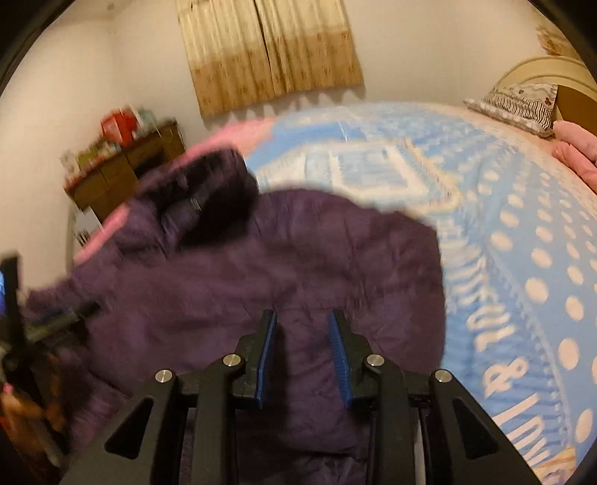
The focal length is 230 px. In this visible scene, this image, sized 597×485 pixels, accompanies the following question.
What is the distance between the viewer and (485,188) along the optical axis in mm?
226

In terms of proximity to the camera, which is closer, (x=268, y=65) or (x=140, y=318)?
(x=140, y=318)

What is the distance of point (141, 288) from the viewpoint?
0.173 meters

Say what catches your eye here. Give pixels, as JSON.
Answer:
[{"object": "bed", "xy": [503, 243]}]

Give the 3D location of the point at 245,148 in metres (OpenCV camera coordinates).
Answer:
(-0.146, -0.288, 0.551)

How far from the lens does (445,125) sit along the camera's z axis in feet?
1.594

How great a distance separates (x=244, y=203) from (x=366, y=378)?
0.208 meters

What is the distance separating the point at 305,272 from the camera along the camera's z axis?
165mm

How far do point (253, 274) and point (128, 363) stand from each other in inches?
4.81

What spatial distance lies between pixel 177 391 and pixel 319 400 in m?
0.072

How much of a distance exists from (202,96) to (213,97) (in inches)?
4.57

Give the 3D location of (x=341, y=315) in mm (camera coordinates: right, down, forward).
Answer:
(22, 32, 116)

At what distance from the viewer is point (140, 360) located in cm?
11.8

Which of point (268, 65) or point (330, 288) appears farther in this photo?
point (268, 65)

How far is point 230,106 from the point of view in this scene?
156.3 centimetres

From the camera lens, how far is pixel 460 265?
0.503 feet

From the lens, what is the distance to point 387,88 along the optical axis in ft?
4.412

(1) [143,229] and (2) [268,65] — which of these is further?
(2) [268,65]
